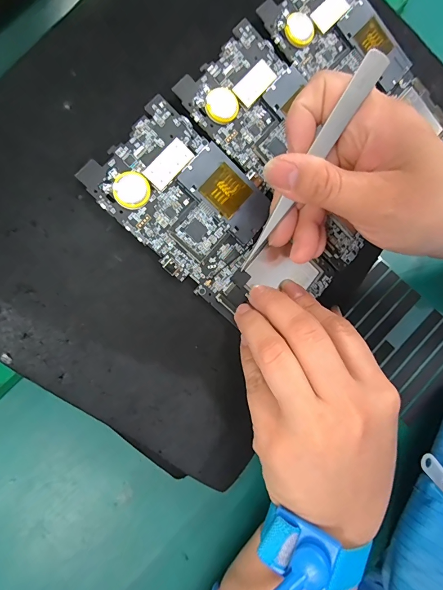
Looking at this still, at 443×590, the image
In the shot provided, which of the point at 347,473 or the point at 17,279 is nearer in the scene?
the point at 347,473

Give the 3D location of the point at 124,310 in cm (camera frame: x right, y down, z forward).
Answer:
(-5.6, 0.9, 19.8)

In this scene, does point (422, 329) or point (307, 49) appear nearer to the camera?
point (307, 49)

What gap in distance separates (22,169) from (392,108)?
192 mm

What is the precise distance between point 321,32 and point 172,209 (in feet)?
0.509

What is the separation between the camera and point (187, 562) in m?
0.261

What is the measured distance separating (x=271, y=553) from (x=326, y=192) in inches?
6.85

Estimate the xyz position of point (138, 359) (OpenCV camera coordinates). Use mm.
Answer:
(-49, 38, 203)

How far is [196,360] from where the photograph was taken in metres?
0.213

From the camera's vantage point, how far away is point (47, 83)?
18.9 cm

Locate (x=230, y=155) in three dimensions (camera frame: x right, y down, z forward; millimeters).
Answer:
(5, -86, 208)

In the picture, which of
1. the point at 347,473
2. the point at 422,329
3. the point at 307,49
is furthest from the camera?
the point at 422,329

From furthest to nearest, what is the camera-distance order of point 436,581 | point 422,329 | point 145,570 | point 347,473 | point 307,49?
point 422,329
point 145,570
point 307,49
point 436,581
point 347,473

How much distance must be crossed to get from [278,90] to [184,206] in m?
0.095

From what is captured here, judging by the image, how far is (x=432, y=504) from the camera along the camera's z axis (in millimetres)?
197

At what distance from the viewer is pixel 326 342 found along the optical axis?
167 millimetres

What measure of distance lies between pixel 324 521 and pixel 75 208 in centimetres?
20.9

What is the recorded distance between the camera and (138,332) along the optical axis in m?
0.201

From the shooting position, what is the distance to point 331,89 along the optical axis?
16.2cm

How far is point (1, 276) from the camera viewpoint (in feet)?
0.604

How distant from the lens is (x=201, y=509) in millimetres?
271

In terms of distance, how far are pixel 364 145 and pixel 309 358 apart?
0.107 metres
